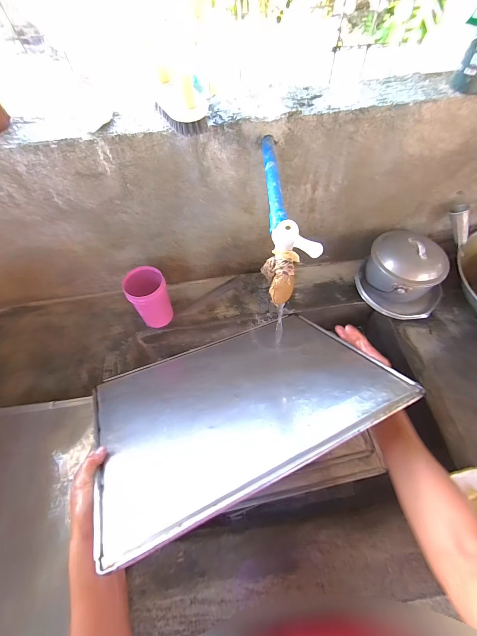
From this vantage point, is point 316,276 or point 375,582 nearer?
point 375,582

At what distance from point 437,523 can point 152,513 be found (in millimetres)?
344

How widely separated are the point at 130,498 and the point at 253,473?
5.82 inches

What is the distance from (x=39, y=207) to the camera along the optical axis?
53.5cm

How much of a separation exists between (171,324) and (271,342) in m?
0.276

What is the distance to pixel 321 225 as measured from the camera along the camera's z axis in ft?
2.224

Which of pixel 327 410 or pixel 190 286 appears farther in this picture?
pixel 190 286

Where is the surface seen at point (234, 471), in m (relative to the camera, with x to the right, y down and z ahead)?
(-0.005, 0.187, 0.353)

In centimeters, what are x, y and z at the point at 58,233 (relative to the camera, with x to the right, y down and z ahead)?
(-36.7, -17.3, 59.2)

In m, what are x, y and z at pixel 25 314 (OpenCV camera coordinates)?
(-0.546, -0.009, 0.743)

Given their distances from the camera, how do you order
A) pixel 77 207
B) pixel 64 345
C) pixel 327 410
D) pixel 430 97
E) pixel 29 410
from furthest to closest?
pixel 64 345, pixel 29 410, pixel 77 207, pixel 430 97, pixel 327 410

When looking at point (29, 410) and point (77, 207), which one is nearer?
point (77, 207)

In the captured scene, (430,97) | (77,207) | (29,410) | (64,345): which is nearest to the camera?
(430,97)

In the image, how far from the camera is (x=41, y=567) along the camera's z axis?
19.69 inches

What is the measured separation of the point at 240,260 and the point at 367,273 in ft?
1.035

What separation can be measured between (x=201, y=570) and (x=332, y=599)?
8.56 inches

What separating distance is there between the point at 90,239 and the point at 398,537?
2.677 ft

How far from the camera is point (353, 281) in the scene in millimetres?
754

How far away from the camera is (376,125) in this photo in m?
0.491

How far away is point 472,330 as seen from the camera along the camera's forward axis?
68.0cm

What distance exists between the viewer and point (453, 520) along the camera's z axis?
13.67 inches

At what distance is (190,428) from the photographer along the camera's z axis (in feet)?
1.351

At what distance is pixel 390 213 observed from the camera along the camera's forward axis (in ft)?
2.188
